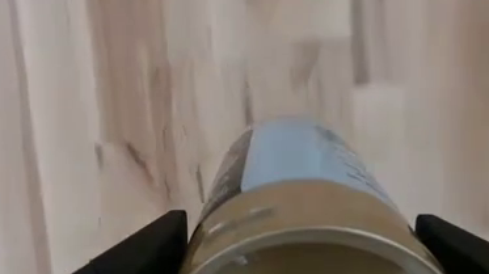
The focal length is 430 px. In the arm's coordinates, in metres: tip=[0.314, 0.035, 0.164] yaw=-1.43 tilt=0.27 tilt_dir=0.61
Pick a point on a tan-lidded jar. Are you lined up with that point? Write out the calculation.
Tan-lidded jar: at (308, 268)
Going straight down, the gripper lands at: (305, 231)
Error right in the image ≈ 0.002 m
Error up in the image ≈ 0.004 m
Image right, in the arm's axes = (cos(yaw), sin(yaw)) = (cos(-1.43), sin(-1.43)) = (0.140, -0.990)
Image up, in the arm's axes = (-sin(yaw), cos(yaw)) = (0.990, 0.140)
Move = error right × image right + error up × image up = 0.002 × (0.140, -0.990) + 0.004 × (0.990, 0.140) = (0.004, -0.001) m
Goal = tip + move = (0.314, 0.035) + (0.004, -0.001) = (0.318, 0.034) m
Length of the move = √(0.004² + (-0.001)²) = 0.004 m
Lined up (within 0.02 m)? 0.004 < 0.02, so yes
